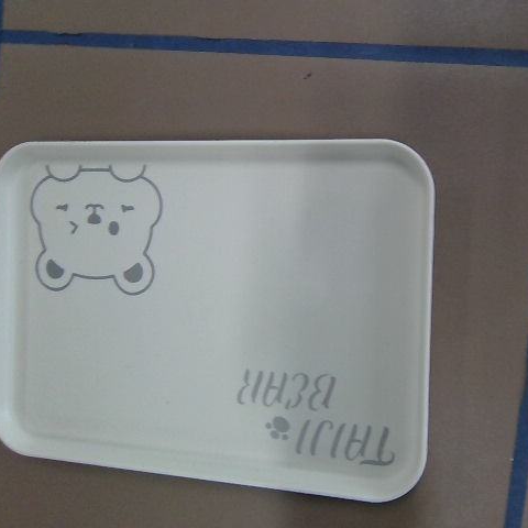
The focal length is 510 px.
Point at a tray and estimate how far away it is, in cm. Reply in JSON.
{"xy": [210, 305], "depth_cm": 34.2}
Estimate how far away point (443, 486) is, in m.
0.32
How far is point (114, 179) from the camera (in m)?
0.35
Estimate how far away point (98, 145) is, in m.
0.35
